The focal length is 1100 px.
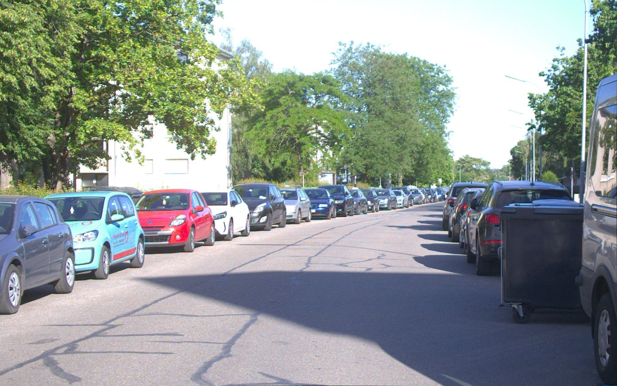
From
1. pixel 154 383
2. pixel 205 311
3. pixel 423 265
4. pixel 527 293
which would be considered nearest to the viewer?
pixel 154 383

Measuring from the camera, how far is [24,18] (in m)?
33.4

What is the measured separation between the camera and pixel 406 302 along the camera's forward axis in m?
14.7

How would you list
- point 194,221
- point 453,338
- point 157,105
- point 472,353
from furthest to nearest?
point 157,105
point 194,221
point 453,338
point 472,353

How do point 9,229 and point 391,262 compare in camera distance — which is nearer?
point 9,229

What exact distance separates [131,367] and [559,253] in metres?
5.00

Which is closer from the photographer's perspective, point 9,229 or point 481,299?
point 9,229

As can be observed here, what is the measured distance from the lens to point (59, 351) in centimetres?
1036

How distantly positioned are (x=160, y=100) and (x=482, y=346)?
117ft

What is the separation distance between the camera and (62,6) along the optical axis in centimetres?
3770

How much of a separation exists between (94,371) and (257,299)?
5850 millimetres

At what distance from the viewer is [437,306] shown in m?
14.2

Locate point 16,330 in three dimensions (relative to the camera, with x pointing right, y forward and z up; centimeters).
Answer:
(-317, 1204, -154)

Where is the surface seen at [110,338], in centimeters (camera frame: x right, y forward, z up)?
(-198, 1116, -150)

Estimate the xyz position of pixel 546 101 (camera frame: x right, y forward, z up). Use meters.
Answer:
(9.86, 45.17, 3.56)

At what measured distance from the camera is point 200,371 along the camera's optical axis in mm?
9124

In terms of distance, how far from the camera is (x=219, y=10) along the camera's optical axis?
1860 inches

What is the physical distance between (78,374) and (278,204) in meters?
28.4

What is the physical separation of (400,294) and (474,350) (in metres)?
5.41

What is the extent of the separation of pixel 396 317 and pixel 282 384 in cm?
479

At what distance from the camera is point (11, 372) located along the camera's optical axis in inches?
365

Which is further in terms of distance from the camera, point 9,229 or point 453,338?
point 9,229

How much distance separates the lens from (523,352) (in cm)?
1036
